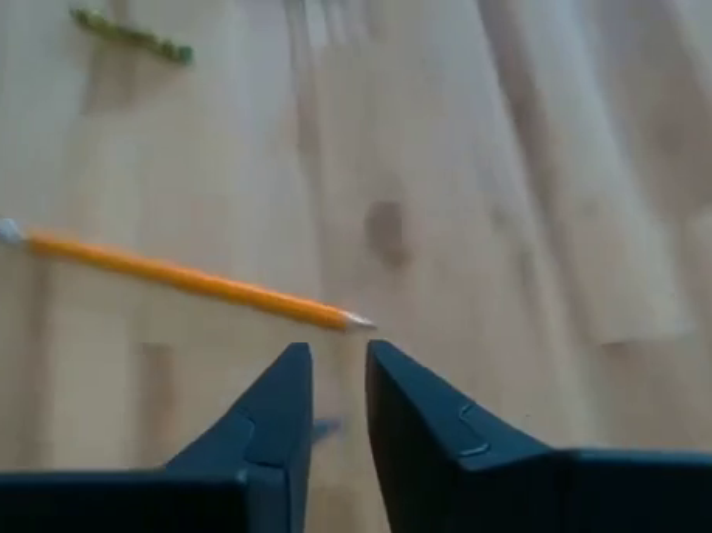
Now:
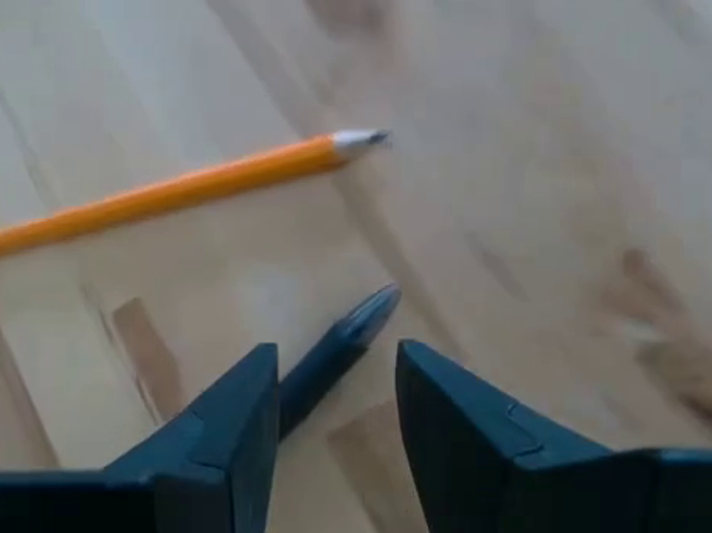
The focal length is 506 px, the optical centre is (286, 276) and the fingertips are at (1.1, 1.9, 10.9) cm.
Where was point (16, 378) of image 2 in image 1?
[46, 357]
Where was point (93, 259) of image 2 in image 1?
[155, 304]
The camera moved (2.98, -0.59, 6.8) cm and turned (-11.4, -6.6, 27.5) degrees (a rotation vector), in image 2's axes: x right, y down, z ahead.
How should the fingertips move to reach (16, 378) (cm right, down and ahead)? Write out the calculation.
Match in image 1: (46, 357)
Lens distortion: small
Corrected for the turn = (46, 357) rotated by (11.4, 6.6, -27.5) degrees = (154, 339)
Disparity in x = 154 − 16 = 138 px
Pixels from centre = 154 − 286 = -132 px
Depth = (focal length × move right − pixels from centre × move ahead) / disparity = (506 × 2.98 − (-132) × 6.8) / 138 = (1507.88 − (-897.6)) / 138 = 2405.48 / 138 = 17.4 cm
Right of the camera = (x − centre x) × depth / focal length = (16 − 286) × 17.4 / 506 = -9.3 cm
Down from the camera = (y − centre y) × depth / focal length = (378 − 276) × 17.4 / 506 = 3.5 cm
From the fingertips = (right, down, depth) − fingertips = (-9.3, 3.5, 17.4) − (1.1, 1.9, 10.9) = (-10.4, 1.6, 6.5) cm
Between the fingers? no
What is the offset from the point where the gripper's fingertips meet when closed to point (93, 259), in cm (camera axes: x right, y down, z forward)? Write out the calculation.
Match in image 1: (155, 304)
Lens distortion: small
Corrected for the turn = (155, 304) rotated by (11.4, 6.6, -27.5) degrees = (217, 250)
Disparity in x = 217 − 93 = 124 px
Pixels from centre = 217 − 286 = -69 px
Depth = (focal length × move right − pixels from centre × move ahead) / disparity = (506 × 2.98 − (-69) × 6.8) / 124 = (1507.88 − (-469.2)) / 124 = 1977.08 / 124 = 15.9 cm
Right of the camera = (x − centre x) × depth / focal length = (93 − 286) × 15.9 / 506 = -6.1 cm
Down from the camera = (y − centre y) × depth / focal length = (259 − 276) × 15.9 / 506 = -0.5 cm
From the fingertips = (right, down, depth) − fingertips = (-6.1, -0.5, 15.9) − (1.1, 1.9, 10.9) = (-7.2, -2.4, 5.0) cm
Between the fingers? no
